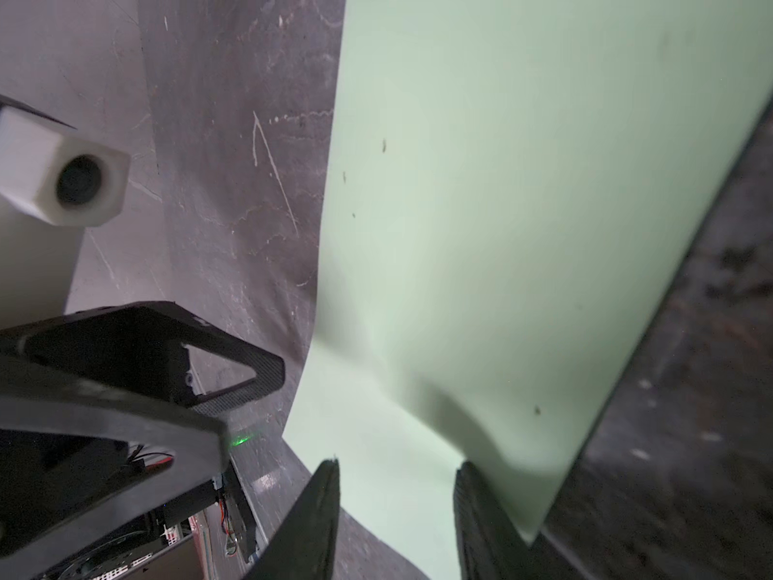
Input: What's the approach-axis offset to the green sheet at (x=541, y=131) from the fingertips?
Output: 7mm forward.
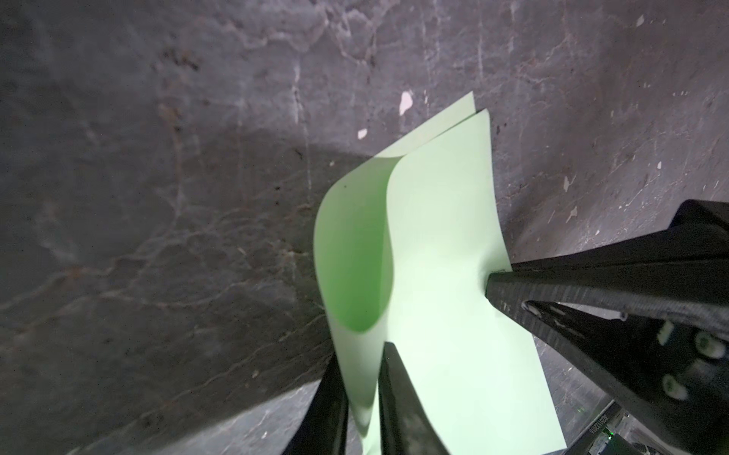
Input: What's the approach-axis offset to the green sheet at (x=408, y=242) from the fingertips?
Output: 17mm forward.
